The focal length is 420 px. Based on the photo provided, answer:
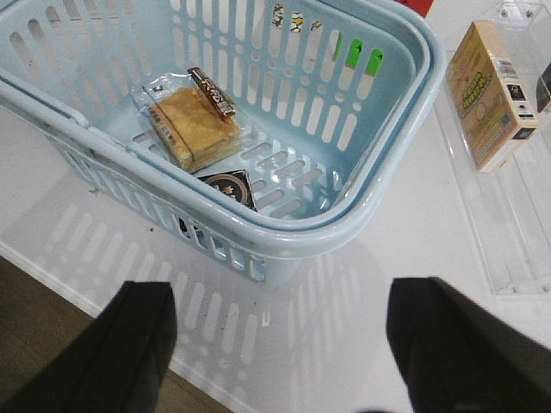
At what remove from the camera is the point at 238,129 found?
0.432m

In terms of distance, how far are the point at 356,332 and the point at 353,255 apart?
0.074m

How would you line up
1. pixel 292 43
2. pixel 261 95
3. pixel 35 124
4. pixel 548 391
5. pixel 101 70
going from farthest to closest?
pixel 261 95 > pixel 101 70 > pixel 292 43 > pixel 35 124 > pixel 548 391

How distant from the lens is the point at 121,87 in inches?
18.01

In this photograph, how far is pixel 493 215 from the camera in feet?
1.516

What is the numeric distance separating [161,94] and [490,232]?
0.374 meters

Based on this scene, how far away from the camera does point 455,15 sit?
623 mm

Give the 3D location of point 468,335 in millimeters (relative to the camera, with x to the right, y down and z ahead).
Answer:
(39, 28, 85)

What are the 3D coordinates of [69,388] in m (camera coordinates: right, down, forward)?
(-0.035, 0.033, 0.073)

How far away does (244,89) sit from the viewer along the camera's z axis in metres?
0.467

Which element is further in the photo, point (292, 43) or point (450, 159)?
point (450, 159)

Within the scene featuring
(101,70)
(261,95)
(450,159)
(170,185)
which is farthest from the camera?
(450,159)

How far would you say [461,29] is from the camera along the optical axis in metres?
0.605

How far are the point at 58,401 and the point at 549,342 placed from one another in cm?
45.0

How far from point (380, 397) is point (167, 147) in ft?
0.999

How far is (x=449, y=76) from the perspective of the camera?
21.21 inches

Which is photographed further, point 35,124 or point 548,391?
point 35,124

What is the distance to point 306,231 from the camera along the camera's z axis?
22.8 centimetres

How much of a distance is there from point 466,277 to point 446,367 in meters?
0.382

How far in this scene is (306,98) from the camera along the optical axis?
42.7cm

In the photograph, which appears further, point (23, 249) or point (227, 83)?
point (227, 83)

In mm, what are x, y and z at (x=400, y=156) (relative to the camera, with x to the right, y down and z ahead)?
(79, -25, 263)

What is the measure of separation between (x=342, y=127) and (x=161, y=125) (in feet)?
0.589
